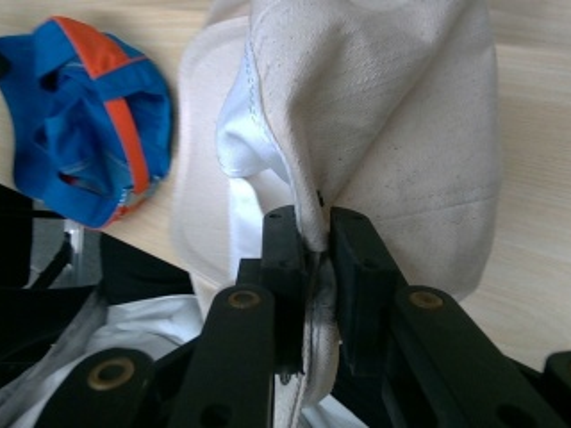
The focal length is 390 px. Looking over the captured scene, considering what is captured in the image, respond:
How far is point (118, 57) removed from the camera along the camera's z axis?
0.985 ft

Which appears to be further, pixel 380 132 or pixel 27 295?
pixel 27 295

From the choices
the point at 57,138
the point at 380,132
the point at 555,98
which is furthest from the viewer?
the point at 57,138

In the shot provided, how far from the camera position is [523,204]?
8.69 inches

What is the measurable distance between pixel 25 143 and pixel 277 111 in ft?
1.41

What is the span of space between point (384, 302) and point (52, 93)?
1.257 ft

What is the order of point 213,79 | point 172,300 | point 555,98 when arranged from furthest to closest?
1. point 172,300
2. point 213,79
3. point 555,98

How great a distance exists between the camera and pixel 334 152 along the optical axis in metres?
0.11

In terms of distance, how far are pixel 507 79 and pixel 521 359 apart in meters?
0.17

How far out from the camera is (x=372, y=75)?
0.10 m

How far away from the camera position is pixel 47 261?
1.50 m

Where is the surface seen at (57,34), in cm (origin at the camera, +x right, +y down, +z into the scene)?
(-18.9, -14.9, 31.7)

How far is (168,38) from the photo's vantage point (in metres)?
0.32

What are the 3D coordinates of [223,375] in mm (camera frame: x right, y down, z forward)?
(-9, 23, 54)

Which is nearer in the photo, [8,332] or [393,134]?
[393,134]

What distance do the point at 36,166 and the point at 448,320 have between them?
1.493 ft

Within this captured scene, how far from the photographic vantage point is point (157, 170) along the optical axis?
1.063ft

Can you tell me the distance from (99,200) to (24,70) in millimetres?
154

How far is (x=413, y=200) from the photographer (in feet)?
0.45

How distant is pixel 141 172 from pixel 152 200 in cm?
4.2

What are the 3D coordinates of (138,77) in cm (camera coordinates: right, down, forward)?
(-11.6, -10.7, 30.2)

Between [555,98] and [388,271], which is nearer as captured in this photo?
[388,271]

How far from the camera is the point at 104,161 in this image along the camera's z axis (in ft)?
1.17
